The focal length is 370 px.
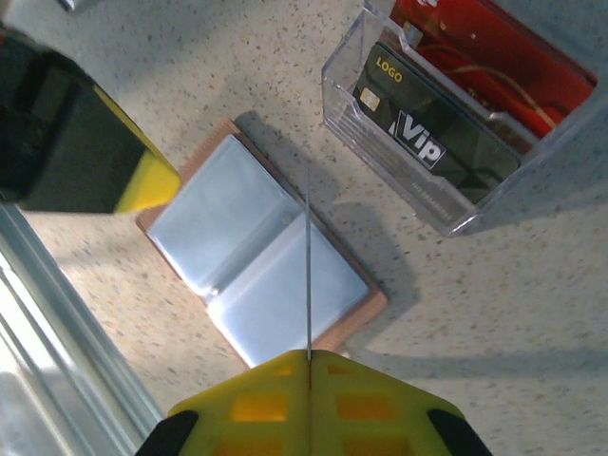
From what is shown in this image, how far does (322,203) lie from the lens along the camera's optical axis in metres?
0.232

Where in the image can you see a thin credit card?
(308,266)

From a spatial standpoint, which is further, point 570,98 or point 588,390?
point 588,390

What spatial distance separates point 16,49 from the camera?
130 mm

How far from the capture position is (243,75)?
0.247 metres

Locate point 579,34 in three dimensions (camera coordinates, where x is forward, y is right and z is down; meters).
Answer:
(0.185, 0.138, -0.099)

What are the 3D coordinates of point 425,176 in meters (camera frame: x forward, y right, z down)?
(0.192, 0.062, -0.029)

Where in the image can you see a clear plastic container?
(456, 123)

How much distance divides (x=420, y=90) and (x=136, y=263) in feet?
0.761

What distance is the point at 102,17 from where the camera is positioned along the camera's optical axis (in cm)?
28.5

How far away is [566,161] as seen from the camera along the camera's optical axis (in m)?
0.188

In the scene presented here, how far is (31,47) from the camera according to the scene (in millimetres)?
135

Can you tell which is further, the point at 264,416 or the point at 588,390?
the point at 588,390

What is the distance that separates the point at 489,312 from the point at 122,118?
0.212 meters

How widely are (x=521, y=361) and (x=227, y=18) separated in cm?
27.7

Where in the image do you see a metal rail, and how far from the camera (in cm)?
[57,313], 31.1 cm

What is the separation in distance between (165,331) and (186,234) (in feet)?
0.258

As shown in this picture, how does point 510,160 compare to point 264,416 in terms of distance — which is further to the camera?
point 510,160

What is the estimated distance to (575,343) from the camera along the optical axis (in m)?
0.190

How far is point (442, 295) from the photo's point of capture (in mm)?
211
